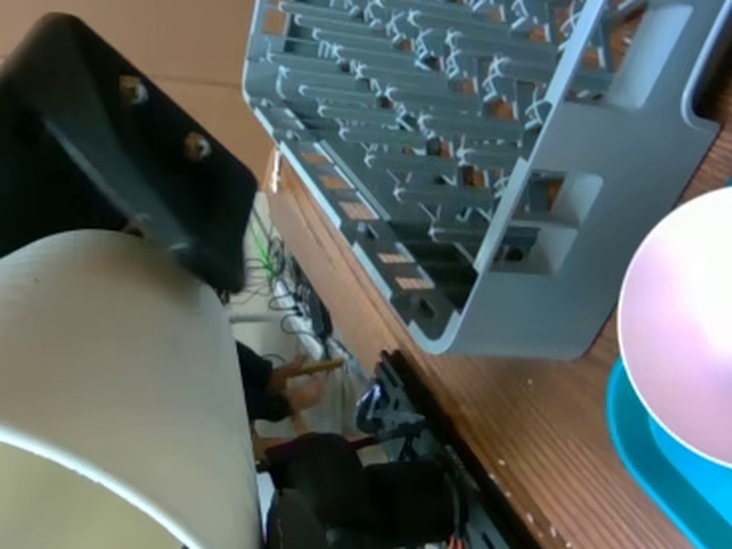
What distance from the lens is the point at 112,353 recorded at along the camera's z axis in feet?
0.234

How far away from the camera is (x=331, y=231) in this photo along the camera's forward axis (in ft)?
2.454

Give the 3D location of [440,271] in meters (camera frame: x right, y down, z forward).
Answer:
(0.051, -0.002, 0.485)

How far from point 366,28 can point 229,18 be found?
0.847ft

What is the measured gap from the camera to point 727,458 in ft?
0.979

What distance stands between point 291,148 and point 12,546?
0.528m

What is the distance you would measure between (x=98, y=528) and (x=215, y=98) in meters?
0.779

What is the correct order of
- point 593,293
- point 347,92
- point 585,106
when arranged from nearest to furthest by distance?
point 585,106 < point 593,293 < point 347,92

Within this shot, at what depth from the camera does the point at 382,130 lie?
21.67 inches

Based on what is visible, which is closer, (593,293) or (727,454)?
(727,454)

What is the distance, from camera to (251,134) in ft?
2.814

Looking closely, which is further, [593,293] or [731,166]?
[593,293]

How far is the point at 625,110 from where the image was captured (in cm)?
34.0

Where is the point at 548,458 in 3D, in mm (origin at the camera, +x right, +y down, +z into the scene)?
(120, 125, 459)

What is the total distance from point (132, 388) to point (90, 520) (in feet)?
0.190

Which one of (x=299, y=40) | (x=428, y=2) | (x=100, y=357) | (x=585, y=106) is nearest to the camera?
(x=100, y=357)

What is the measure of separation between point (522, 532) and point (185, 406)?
0.451 m

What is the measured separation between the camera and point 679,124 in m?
0.353

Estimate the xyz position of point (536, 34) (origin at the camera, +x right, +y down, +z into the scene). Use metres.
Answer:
(0.113, -0.164, 0.470)

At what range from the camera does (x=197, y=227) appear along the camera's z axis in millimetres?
109

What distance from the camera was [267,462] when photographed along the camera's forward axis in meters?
0.443

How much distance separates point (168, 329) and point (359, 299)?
1.970ft

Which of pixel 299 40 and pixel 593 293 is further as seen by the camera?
pixel 299 40
